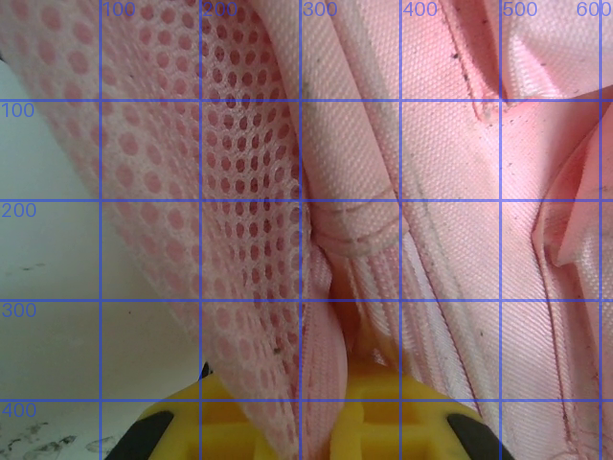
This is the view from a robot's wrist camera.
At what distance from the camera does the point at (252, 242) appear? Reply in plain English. That's 7.8 centimeters.
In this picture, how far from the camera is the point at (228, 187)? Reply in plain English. The camera is 8.0 centimeters from the point at (228, 187).
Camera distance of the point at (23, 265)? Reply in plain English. It's 9.5 centimeters away.
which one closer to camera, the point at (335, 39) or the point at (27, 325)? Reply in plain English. That's the point at (335, 39).
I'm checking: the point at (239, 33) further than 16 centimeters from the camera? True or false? False
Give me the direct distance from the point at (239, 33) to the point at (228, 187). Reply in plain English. I'd say 3.2 centimeters.
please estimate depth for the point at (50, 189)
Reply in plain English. It's roughly 10.0 centimeters from the lens.
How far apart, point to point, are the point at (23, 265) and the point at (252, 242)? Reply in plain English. It's about 6.3 centimeters.
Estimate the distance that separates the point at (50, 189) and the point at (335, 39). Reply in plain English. I'd say 8.3 centimeters.
